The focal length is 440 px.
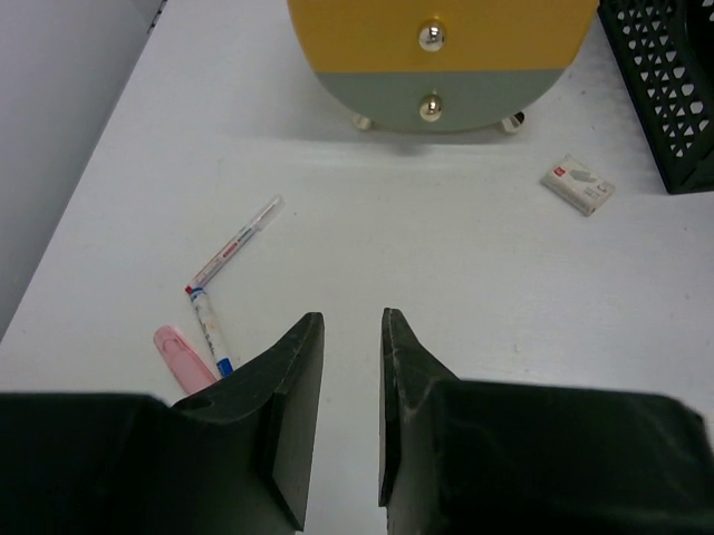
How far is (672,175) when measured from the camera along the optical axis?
1.258 ft

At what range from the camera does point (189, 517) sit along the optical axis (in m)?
0.04

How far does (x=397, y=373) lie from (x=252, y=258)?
361 millimetres

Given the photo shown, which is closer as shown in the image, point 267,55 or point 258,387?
point 258,387

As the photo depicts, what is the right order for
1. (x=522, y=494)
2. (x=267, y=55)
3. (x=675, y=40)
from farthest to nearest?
(x=267, y=55)
(x=675, y=40)
(x=522, y=494)

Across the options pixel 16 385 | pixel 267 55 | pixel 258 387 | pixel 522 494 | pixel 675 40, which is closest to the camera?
pixel 522 494

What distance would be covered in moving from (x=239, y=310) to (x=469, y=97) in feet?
0.94

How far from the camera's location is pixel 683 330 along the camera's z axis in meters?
0.34

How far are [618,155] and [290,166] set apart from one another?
32.8cm

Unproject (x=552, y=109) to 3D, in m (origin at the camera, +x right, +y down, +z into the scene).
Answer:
(0.199, -0.170, 0.447)

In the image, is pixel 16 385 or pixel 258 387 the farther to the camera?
pixel 16 385

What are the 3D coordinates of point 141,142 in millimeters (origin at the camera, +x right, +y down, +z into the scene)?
(-265, -159, 523)

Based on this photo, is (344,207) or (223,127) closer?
(344,207)

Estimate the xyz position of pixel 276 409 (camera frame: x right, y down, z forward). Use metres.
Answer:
(-0.015, 0.024, 0.075)

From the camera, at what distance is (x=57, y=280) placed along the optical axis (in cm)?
45.8

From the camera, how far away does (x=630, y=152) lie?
41.3cm

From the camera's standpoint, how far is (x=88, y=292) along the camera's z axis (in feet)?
1.46

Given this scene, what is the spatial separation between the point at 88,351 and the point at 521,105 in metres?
0.47

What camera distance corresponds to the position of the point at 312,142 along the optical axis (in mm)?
479

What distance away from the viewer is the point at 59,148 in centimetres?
59.4

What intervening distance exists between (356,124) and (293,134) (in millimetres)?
72

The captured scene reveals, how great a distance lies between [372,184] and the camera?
0.44 meters

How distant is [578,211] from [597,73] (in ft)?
0.58
